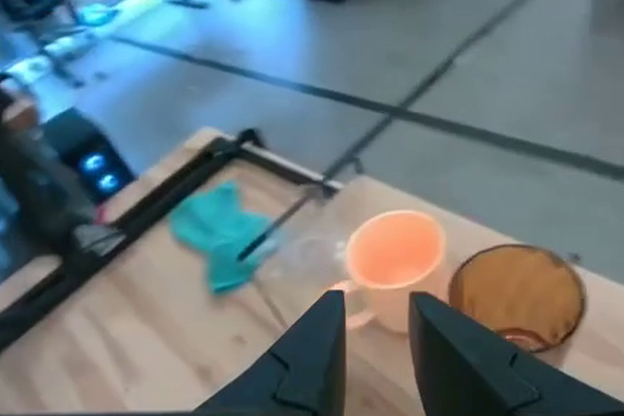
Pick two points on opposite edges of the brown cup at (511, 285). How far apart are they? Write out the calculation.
Actual size ≈ 8.5 cm
Edges: (467, 259), (579, 324)
Size in the image = sqrt((579 - 467)^2 + (324 - 259)^2) = 129 px
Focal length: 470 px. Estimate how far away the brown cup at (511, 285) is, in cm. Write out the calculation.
Depth = focal length * actual size / size in the image = 470 * 8.5 / 129 = 31.0 cm
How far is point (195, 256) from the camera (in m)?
0.831
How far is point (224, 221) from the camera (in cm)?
85.3
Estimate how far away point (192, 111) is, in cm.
306.8
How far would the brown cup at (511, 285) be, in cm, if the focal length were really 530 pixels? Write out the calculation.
Depth = focal length * actual size / size in the image = 530 * 8.5 / 129 = 34.9 cm
